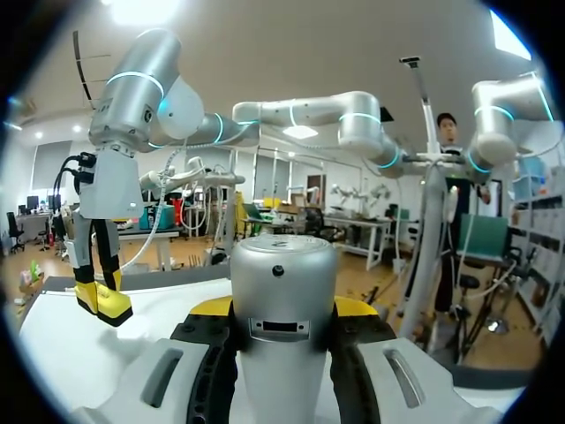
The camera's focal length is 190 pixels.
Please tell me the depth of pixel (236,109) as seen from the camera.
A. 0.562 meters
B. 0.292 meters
A
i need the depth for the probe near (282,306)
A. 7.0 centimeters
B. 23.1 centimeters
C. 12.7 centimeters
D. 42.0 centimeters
A
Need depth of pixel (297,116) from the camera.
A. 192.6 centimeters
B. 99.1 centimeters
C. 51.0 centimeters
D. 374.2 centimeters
C
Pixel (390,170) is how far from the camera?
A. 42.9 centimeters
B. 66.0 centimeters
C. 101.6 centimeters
B
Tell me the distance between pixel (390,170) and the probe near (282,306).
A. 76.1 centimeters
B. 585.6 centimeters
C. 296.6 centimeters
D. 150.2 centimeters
A
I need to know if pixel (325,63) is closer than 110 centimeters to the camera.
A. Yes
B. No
B
